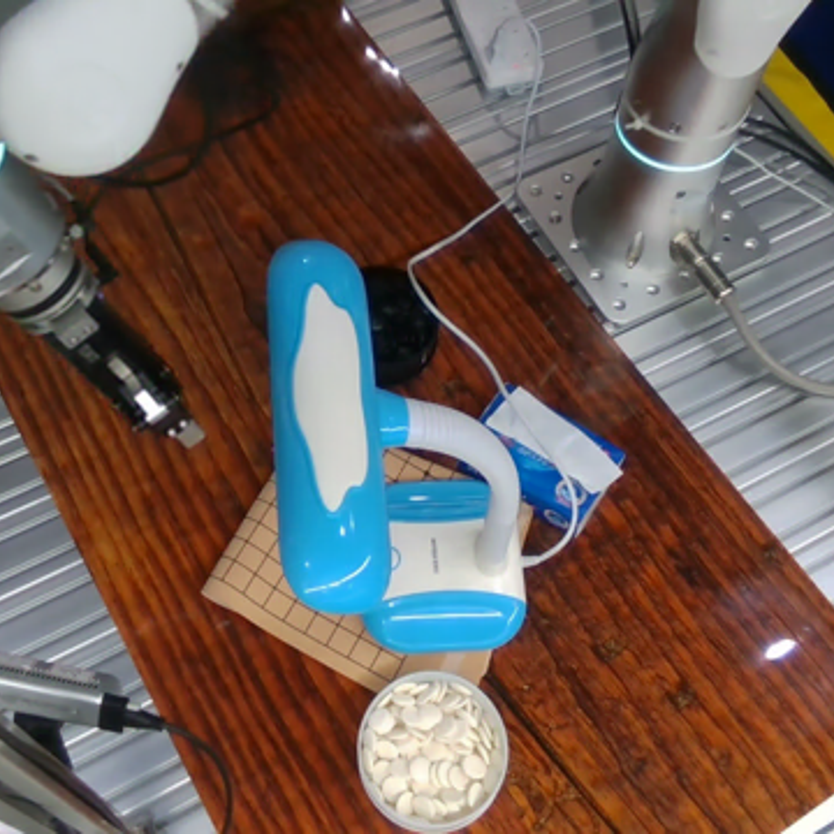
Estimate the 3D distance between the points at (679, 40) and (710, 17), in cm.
5.8
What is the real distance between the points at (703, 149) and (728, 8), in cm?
18.4
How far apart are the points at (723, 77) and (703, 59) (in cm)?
3.1
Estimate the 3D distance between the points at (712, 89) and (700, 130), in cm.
5.3
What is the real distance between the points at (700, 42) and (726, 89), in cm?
6.4
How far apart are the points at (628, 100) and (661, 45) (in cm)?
8.6
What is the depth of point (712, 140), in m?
1.038
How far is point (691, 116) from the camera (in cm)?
101.0
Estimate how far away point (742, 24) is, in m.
0.902
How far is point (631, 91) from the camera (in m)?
1.052
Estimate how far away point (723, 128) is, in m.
1.028
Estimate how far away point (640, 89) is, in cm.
103.0
